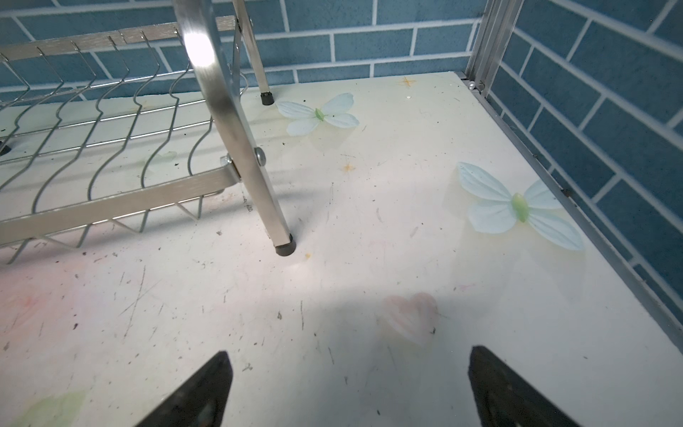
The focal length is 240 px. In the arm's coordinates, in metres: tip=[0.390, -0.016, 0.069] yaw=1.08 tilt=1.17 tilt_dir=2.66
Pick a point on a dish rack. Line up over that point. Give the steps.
Dish rack: at (67, 138)
Spot straight below the gripper: (349, 384)
Offset right in the image ≈ -0.350 m
Offset up in the image ≈ 0.241 m
Image right, in the arm's axes = (cos(yaw), sin(yaw)) = (cos(1.08), sin(1.08)) = (0.471, 0.882)
Image up, in the arm's axes = (-sin(yaw), cos(yaw)) = (-0.882, 0.471)
Move = offset right × image right + offset up × image up = -0.350 × (0.471, 0.882) + 0.241 × (-0.882, 0.471) = (-0.377, -0.195) m
Target = tip + move = (0.390, -0.016) + (-0.377, -0.195) = (0.013, -0.211) m
Distance to move = √((-0.377)² + (-0.195)²) = 0.424 m
Already lined up (within 0.02 m)? 0.424 ≥ 0.02, so no
